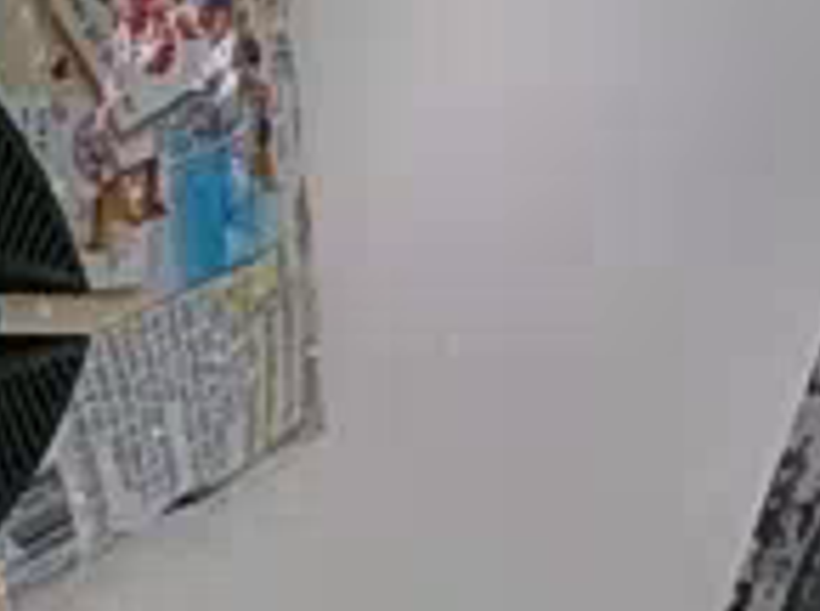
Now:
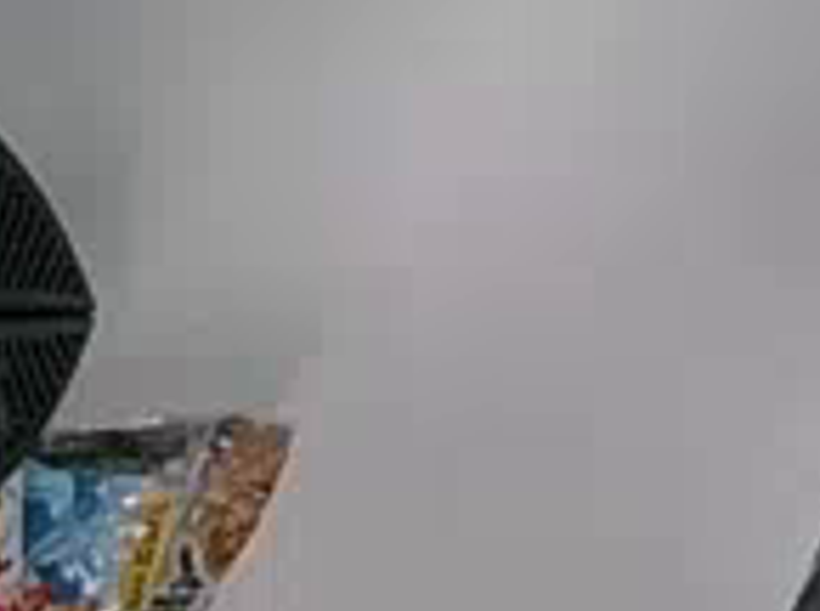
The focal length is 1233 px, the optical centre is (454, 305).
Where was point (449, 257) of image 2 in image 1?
[474, 169]
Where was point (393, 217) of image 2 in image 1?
[429, 139]
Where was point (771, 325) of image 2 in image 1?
[739, 221]
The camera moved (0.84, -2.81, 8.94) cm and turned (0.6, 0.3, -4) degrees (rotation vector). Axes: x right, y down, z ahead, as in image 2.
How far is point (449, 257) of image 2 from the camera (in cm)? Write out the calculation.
Match in image 1: (474, 169)
Lens distortion: small
Without the rotation = (474, 169) rotated by (-0.6, -0.3, 4) degrees = (477, 184)
Parallax in y = 184 - 257 = -73 px
Pixels from centre = 184 - 305 = -121 px
Depth = (focal length × move down - pixels from centre × move ahead) / parallax = (1233 × (-2.81) - (-121) × 8.94) / (-73) = (-3464.73 - (-1081.74)) / (-73) = -2382.99 / (-73) = 32.6 cm
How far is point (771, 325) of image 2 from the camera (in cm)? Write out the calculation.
Match in image 1: (739, 221)
Lens distortion: small
Without the rotation = (739, 221) rotated by (-0.6, -0.3, 4) degrees = (737, 254)
Parallax in y = 254 - 325 = -71 px
Pixels from centre = 254 - 305 = -51 px
Depth = (focal length × move down - pixels from centre × move ahead) / parallax = (1233 × (-2.81) - (-51) × 8.94) / (-71) = (-3464.73 - (-455.94)) / (-71) = -3008.79 / (-71) = 42.4 cm
